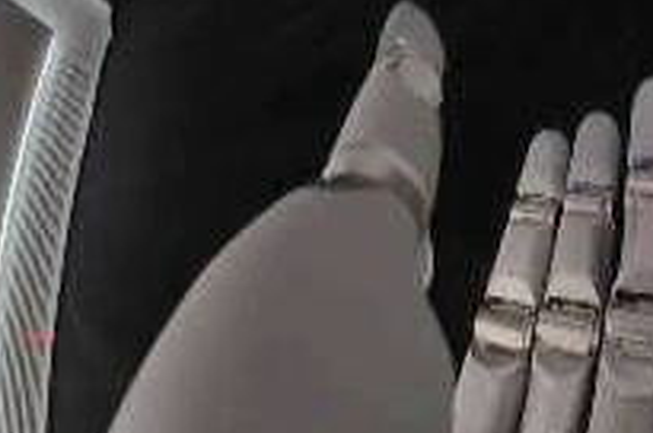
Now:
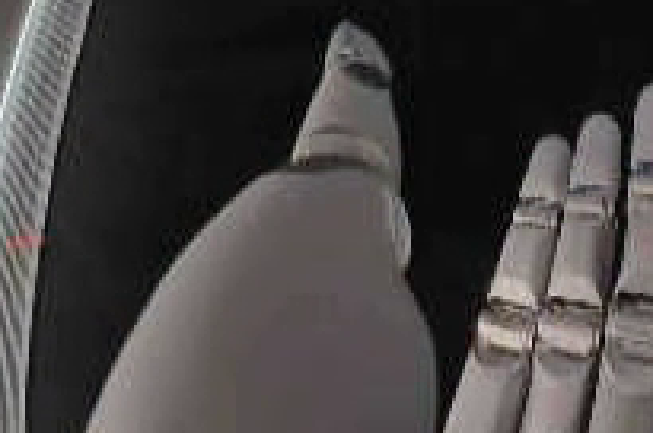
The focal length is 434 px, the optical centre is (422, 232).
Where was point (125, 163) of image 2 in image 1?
[135, 253]
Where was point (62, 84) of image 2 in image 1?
[69, 174]
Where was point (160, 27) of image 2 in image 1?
[164, 108]
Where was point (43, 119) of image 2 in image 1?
[52, 209]
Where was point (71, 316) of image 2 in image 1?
[89, 413]
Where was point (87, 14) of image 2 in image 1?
[93, 100]
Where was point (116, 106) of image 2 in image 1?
[124, 193]
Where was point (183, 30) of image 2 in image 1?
[186, 110]
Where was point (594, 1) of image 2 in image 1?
[617, 35]
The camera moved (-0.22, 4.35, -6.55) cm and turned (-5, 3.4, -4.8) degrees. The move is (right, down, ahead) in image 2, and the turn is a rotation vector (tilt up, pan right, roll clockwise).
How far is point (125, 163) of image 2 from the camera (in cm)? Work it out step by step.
Same point in image 1: (135, 253)
Lens distortion: too large to triangulate
Estimated depth ≈ 100.8 cm
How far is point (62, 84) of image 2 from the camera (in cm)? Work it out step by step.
Same point in image 1: (69, 174)
Lens distortion: too large to triangulate
Estimated depth ≈ 118.7 cm
